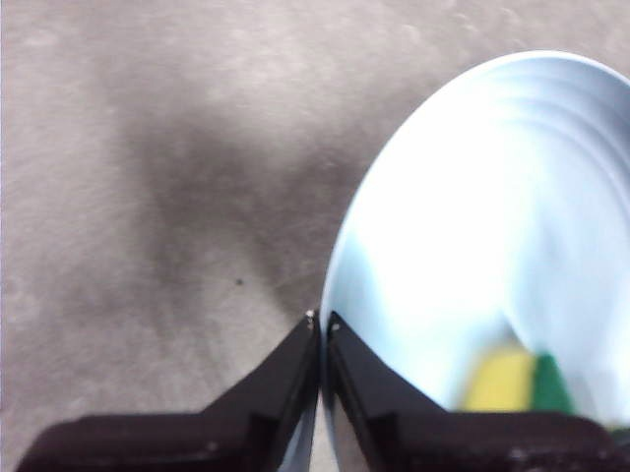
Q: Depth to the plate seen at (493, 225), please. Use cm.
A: 17.3 cm
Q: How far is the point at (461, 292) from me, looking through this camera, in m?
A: 0.171 m
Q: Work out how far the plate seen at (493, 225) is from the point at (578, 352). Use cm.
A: 6.4 cm
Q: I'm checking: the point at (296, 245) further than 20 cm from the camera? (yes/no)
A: yes
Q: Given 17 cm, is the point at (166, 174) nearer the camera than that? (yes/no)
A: no
